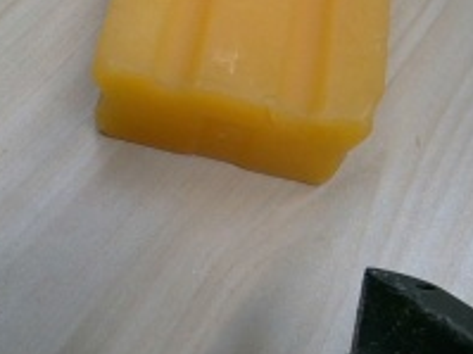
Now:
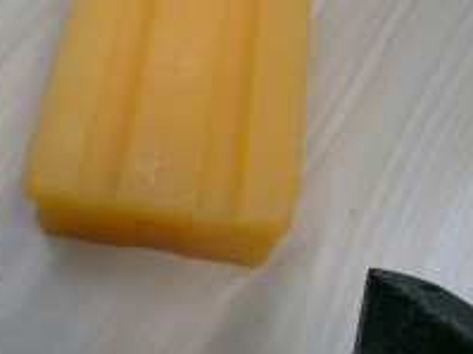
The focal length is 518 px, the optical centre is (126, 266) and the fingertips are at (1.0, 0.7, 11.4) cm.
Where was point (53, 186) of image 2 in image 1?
[127, 68]
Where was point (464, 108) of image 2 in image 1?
out of view
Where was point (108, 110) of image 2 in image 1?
out of view
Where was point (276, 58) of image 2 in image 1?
out of view
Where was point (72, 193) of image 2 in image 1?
[146, 78]
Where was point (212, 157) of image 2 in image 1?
[294, 55]
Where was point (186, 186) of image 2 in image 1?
[266, 79]
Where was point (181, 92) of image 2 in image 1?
out of view
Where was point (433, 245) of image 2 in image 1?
out of view
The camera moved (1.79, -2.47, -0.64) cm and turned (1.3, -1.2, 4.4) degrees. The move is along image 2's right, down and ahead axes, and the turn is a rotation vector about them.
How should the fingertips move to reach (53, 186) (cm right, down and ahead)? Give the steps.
Same point in image 1: (127, 68)
Lens distortion: small
Corrected for the turn = (127, 68) rotated by (-1.3, 1.2, -4.4) degrees = (123, 81)
Shift in y = 81 − 186 = -105 px
Pixels from centre = 81 − 266 = -185 px
Depth = (focal length × move down − pixels from centre × move ahead) / shift = (518 × (-2.47) − (-185) × (-0.64)) / (-105) = (-1279.46 − 118.4) / (-105) = -1397.86 / (-105) = 13.3 cm
Right of the camera = (x − centre x) × depth / focal length = (53 − 126) × 13.3 / 518 = -1.9 cm
Down from the camera = (y − centre y) × depth / focal length = (186 − 266) × 13.3 / 518 = -2.1 cm
From the fingertips = (right, down, depth) − fingertips = (-1.9, -2.1, 13.3) − (1.0, 0.7, 11.4) = (-2.9, -2.8, 1.9) cm
Between the fingers? no
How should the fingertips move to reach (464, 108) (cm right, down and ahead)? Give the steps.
Same point in image 1: out of view, so can't triangulate
Depth by eye ≈ 17.5 cm
Right of the camera ≈ 11.6 cm
Down from the camera ≈ -5.4 cm
From the fingertips = (right, down, depth) − fingertips = (11.6, -5.4, 17.5) − (1.0, 0.7, 11.4) = (10.6, -6.1, 6.1) cm
Between the fingers? no
